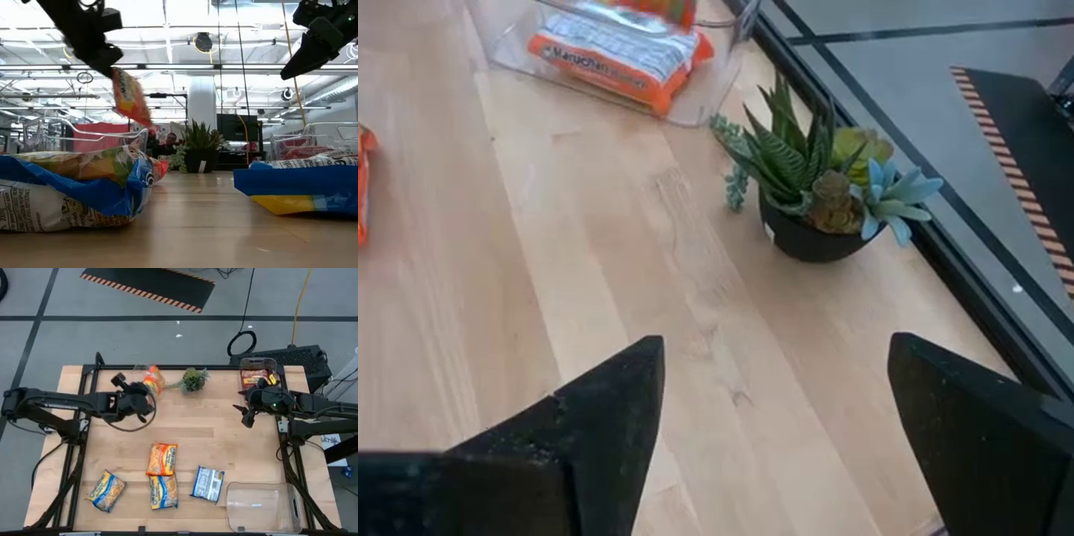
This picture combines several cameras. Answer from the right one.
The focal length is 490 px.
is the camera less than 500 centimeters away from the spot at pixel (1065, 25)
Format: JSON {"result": true}
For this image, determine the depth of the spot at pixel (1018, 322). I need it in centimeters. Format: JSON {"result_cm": 35.6}
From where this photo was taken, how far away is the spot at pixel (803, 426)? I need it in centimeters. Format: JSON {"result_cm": 30.0}
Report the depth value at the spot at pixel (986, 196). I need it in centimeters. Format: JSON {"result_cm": 177.8}
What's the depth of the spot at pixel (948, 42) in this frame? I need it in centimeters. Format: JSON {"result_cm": 247.2}
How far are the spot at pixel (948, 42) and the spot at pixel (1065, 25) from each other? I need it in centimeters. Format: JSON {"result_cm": 106.0}
